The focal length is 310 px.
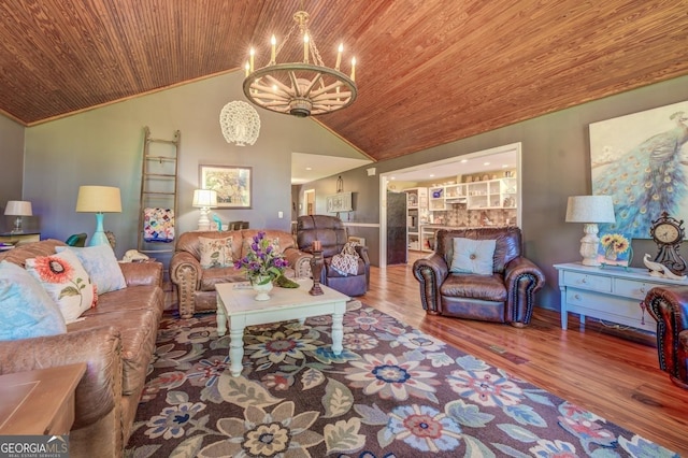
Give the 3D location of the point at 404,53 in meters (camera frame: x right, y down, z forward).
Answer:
(0.71, -2.05, 3.65)

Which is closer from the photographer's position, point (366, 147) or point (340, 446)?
point (340, 446)

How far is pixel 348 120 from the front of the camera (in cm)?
574

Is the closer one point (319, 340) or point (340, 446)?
point (340, 446)

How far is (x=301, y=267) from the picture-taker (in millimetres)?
3822

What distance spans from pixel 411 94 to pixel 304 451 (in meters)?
4.23

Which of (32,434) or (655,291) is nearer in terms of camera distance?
(32,434)

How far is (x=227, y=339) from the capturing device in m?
2.76

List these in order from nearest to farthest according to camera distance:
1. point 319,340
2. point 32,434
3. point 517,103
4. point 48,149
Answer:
point 32,434 < point 319,340 < point 517,103 < point 48,149

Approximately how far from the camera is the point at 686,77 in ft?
8.75

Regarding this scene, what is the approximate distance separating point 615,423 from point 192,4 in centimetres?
466

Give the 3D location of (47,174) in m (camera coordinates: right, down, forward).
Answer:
(-4.35, -0.80, 4.59)

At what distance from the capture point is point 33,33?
9.07 ft

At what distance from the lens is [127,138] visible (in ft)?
16.1

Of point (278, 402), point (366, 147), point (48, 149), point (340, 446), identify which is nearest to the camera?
point (340, 446)

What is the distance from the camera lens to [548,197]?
12.2 feet

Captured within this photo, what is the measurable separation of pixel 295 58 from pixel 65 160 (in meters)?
3.74

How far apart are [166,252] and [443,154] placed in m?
4.76

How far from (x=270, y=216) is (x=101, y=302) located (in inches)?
146

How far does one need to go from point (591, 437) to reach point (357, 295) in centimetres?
300

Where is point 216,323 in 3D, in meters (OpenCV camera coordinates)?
(-1.29, 0.95, 3.17)

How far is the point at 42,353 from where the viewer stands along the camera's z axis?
3.53 feet

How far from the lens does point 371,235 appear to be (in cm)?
719
